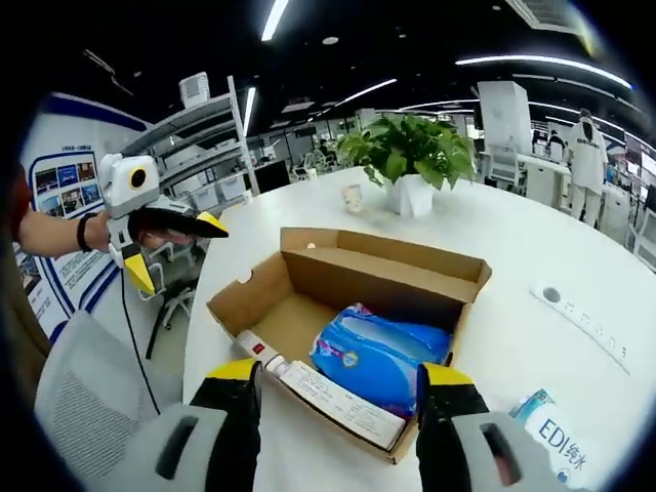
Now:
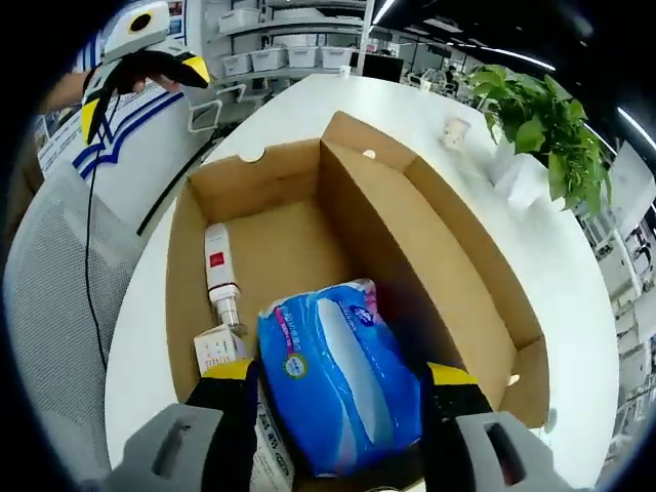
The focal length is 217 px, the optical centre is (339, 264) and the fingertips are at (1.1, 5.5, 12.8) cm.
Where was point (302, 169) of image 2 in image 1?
[279, 275]
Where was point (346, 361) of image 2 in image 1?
[378, 335]
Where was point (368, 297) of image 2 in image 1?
[362, 310]
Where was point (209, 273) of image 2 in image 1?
[258, 357]
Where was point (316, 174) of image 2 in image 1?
[288, 276]
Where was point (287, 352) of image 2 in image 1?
[339, 357]
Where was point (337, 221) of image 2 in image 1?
[319, 293]
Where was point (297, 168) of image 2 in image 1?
[276, 276]
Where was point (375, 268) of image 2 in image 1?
[356, 296]
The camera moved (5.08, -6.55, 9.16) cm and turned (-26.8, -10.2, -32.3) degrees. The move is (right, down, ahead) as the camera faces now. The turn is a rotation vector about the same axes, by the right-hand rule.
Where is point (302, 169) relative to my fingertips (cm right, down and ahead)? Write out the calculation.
Match in image 1: (279, 275)
Lens distortion: small
Corrected for the turn = (279, 275) rotated by (26.8, 10.2, 32.3) degrees = (347, 147)
Disparity in x = 347 - 302 = 45 px
Pixels from centre = 347 - 339 = 8 px
Depth = (focal length * move right - pixels from centre * move ahead) / disparity = (217 * 5.08 - 8 * 9.16) / 45 = (1102.36 - 73.28) / 45 = 1029.08 / 45 = 22.9 cm
Right of the camera: about -4.1 cm
Down from the camera: about -10.8 cm
Offset = (right, down, depth) - fingertips = (-4.1, -10.8, 22.9) - (1.1, 5.5, 12.8) = (-5.2, -16.3, 10.1) cm
Between the fingers? no
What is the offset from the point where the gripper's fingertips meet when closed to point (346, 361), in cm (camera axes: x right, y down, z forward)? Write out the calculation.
Match in image 1: (378, 335)
Lens distortion: small
Corrected for the turn = (378, 335) rotated by (26.8, 10.2, 32.3) degrees = (399, 257)
Disparity in y = 257 - 361 = -104 px
Pixels from centre = 257 - 264 = -7 px
Depth = (focal length * move down - pixels from centre * move ahead) / disparity = (217 * (-6.55) - (-7) * 9.16) / (-104) = (-1421.35 - (-64.12)) / (-104) = -1357.23 / (-104) = 13.1 cm
Right of the camera: about 0.5 cm
Down from the camera: about 6.3 cm
Offset = (right, down, depth) - fingertips = (0.5, 6.3, 13.1) - (1.1, 5.5, 12.8) = (-0.6, 0.8, 0.3) cm
Between the fingers? yes
